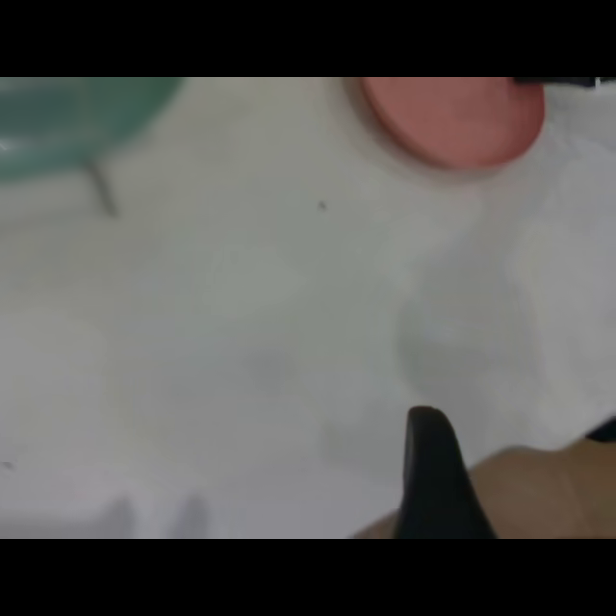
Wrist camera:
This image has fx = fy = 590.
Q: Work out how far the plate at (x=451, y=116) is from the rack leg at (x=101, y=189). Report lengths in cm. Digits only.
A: 24.7
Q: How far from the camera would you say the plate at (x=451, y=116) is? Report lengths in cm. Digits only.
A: 42.5
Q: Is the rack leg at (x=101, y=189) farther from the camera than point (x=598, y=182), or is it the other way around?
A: point (x=598, y=182)
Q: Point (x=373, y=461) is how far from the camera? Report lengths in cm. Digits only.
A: 32.1
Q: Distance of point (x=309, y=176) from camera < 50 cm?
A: yes
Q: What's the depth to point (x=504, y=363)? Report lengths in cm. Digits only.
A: 37.1
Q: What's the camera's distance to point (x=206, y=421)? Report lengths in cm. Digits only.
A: 30.0
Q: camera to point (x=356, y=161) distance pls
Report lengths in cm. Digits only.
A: 39.1
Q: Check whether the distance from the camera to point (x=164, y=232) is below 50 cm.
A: yes
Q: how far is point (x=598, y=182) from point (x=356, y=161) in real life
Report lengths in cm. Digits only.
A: 20.0
